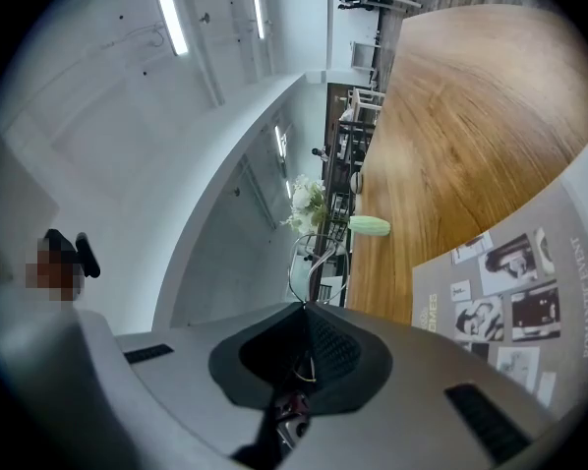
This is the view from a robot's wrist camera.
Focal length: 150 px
Question: Estimate the distance from the camera to the point at column 405, row 304. Answer in inches.
Answer: 9.7

Question: Can you tell how far the point at column 281, row 248 is from the camera in inches?
Answer: 222.9

Question: What's the range from the camera to the point at column 357, row 207 in inches?
Answer: 35.4

Question: Farther one, the point at column 191, row 204 or the point at column 378, row 264?
Answer: point at column 191, row 204

Question: From where this photo was taken, how far away is the point at column 268, row 140 in inches?
Answer: 174.3

Question: How far back from the lens is the point at column 377, row 291 in inches?
Answer: 15.9

Question: How distant is the point at column 357, row 207 from the point at column 268, row 140 in inches?
Answer: 188.3

